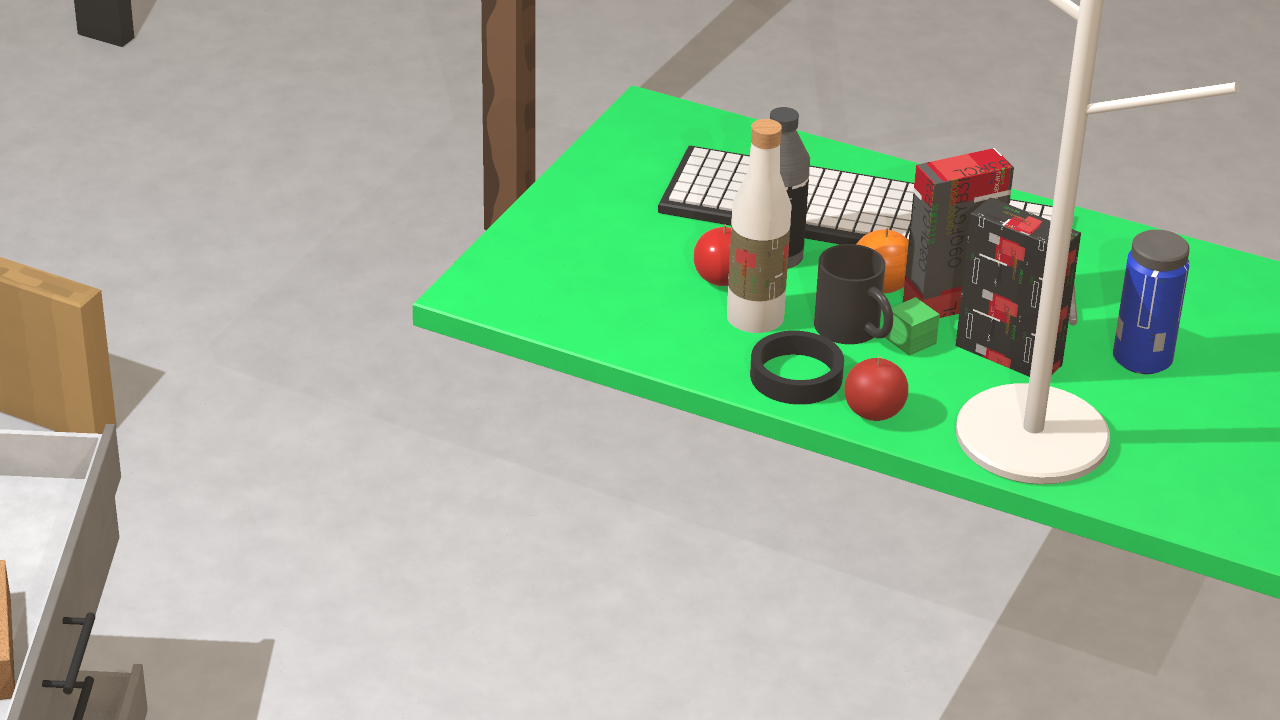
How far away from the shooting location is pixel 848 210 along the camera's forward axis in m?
2.986

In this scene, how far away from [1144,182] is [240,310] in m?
1.606

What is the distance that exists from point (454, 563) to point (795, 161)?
4.186ft

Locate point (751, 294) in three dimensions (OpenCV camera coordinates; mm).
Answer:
(114, -67, 2794)

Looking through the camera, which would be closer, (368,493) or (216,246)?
(368,493)

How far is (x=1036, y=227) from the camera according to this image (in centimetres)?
269.6

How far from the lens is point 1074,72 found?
2.437 meters

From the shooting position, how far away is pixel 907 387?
8.819 feet

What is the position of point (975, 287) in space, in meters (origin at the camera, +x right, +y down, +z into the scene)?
(0.340, -0.073, 2.757)

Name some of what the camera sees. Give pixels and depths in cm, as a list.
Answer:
- box [1009, 286]: 272.9 cm
- bottle [760, 237]: 275.2 cm

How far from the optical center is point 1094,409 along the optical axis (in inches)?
106.53

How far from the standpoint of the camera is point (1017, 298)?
8.958 feet

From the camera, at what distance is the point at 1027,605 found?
3892 millimetres

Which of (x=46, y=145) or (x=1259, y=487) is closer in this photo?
(x=1259, y=487)

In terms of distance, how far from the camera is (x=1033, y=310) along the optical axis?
272.5 centimetres

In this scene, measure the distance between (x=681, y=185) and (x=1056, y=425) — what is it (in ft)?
1.828

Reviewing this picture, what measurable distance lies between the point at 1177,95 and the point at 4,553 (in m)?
1.600

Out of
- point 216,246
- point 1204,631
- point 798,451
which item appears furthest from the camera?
point 216,246
